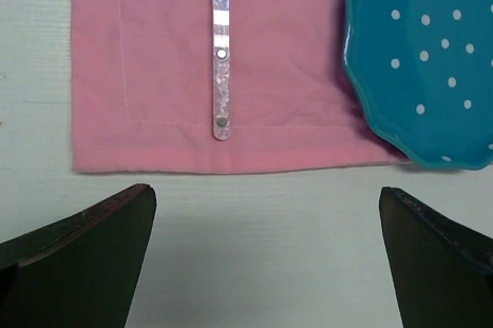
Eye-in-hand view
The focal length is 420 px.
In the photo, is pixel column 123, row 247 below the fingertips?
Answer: Yes.
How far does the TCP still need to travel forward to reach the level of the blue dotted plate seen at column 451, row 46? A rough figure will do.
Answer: Only counting the approach direction, the blue dotted plate seen at column 451, row 46 is forward of the fingertip plane by 190 millimetres.
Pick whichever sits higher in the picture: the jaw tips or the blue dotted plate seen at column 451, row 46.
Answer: The blue dotted plate seen at column 451, row 46 is higher in the picture.
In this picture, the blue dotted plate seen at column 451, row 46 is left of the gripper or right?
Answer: To center on the blue dotted plate seen at column 451, row 46, the arm must translate right.
